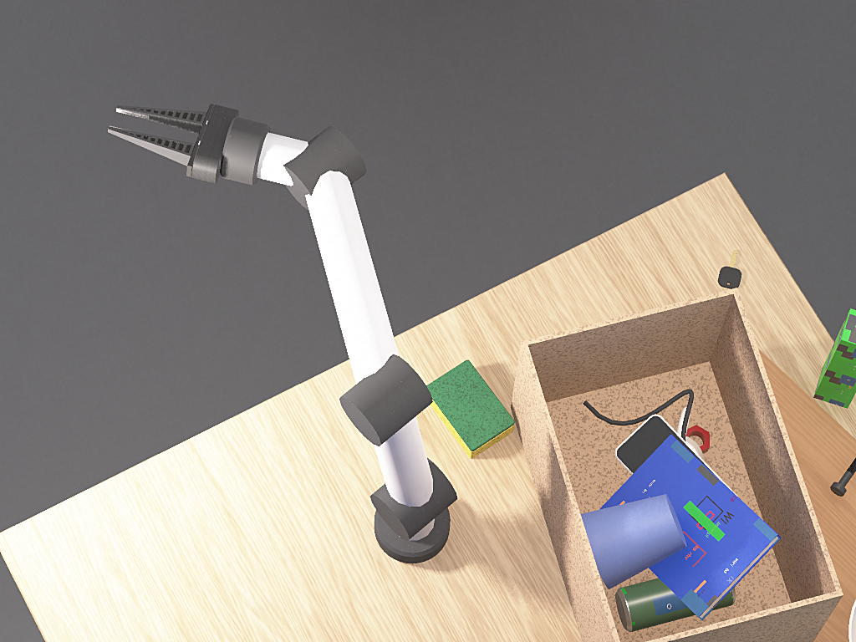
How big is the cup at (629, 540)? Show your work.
Real size ≈ 10.2 cm
Edges: (593, 552), (680, 524)
Apparent size = √((680 − 593)² + (552 − 524)²) = 91 px
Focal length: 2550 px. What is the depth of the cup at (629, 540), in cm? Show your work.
Distance from the camera = focal length × real size ÷ apparent size = 2550 × 10.2 ÷ 91 = 285.8 cm
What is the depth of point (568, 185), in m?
4.186
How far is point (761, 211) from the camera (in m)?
4.177
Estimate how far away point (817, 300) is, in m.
4.120
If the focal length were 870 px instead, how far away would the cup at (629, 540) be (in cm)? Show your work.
Distance from the camera = focal length × real size ÷ apparent size = 870 × 10.2 ÷ 91 = 97.5 cm
